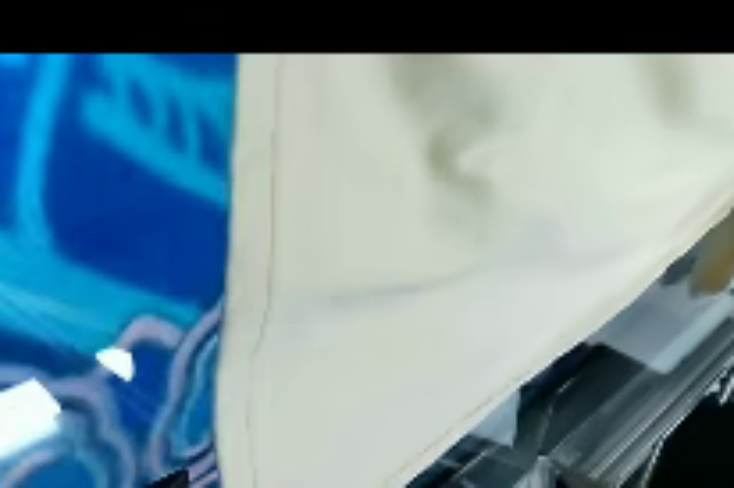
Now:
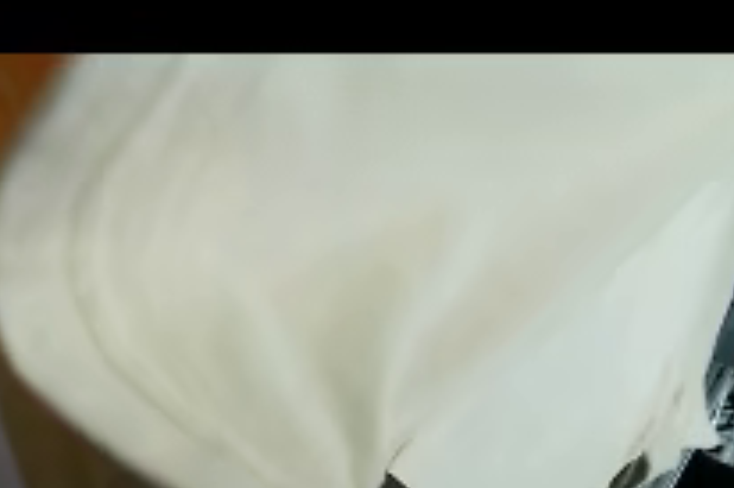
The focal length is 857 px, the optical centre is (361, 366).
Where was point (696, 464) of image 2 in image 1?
[705, 408]
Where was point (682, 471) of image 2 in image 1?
[688, 414]
